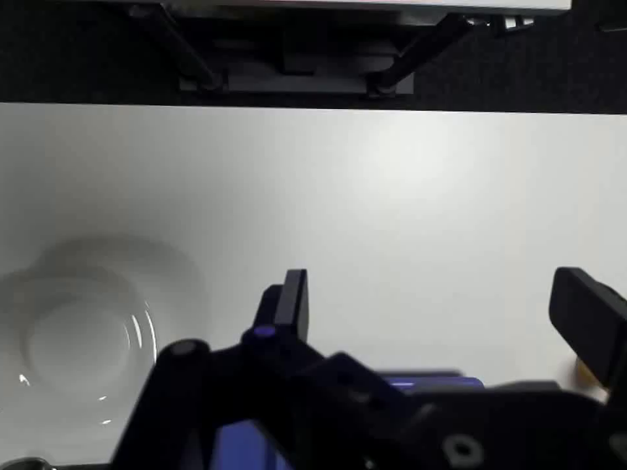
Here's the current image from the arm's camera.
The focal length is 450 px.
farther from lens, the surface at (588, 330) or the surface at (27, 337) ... The surface at (27, 337).
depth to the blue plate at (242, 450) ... 23 inches.
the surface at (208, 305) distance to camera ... 22 inches.
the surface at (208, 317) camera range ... 22 inches.
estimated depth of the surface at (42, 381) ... 22 inches.
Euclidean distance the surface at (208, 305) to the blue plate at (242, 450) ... 8 inches.
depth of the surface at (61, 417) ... 22 inches.
